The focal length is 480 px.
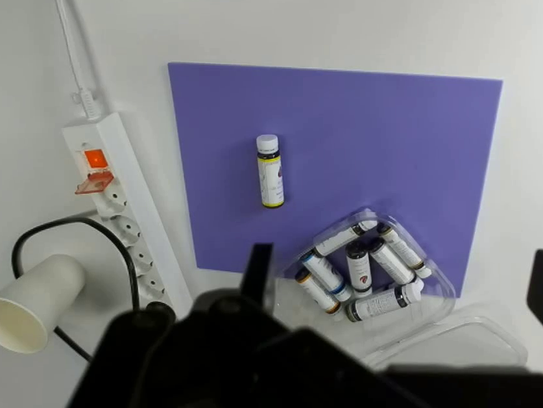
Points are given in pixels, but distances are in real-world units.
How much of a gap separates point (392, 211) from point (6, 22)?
0.45m

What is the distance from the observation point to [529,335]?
55.2 centimetres

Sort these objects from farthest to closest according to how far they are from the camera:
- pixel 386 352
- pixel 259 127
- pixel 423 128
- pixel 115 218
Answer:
pixel 386 352 > pixel 115 218 > pixel 259 127 > pixel 423 128

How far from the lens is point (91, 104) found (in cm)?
52.5

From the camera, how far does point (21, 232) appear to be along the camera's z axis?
669mm

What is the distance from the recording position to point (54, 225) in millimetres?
643

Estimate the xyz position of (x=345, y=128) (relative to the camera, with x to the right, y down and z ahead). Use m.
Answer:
(0.076, -0.077, 0.481)

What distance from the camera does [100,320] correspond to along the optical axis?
0.72m

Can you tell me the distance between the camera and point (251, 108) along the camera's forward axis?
19.51 inches

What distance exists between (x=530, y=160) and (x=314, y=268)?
25.5 centimetres

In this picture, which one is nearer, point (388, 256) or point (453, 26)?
point (453, 26)

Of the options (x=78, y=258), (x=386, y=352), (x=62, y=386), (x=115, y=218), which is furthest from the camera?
(x=62, y=386)

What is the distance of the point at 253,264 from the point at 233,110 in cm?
37.9

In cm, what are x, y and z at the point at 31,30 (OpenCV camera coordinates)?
(-24.4, -17.7, 51.5)

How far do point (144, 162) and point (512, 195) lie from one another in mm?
406

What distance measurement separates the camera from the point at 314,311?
2.004 feet

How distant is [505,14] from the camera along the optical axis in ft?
1.30

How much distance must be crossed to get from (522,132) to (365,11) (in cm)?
18.9

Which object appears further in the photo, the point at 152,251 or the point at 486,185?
the point at 152,251

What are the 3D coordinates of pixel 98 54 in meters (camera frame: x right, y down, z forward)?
(-0.176, -0.153, 0.509)

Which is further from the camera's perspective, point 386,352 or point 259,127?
point 386,352

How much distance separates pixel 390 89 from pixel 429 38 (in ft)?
0.19

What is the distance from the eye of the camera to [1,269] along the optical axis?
715mm
